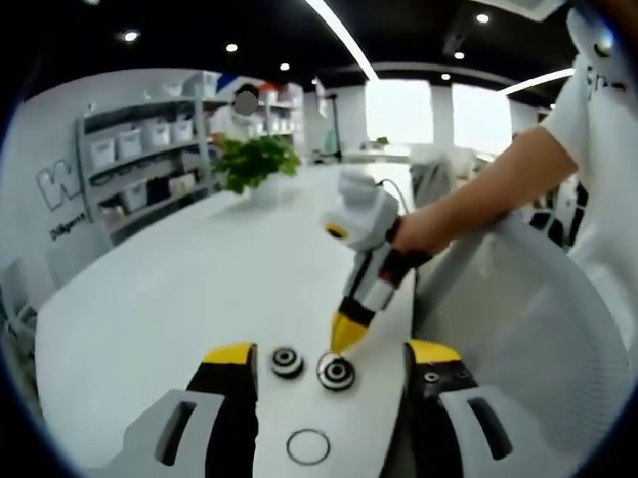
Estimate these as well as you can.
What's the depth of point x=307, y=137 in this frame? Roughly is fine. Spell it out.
sixteen feet
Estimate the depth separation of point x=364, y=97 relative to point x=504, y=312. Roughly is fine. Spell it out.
fourteen feet
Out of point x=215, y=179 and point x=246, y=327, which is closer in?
point x=246, y=327
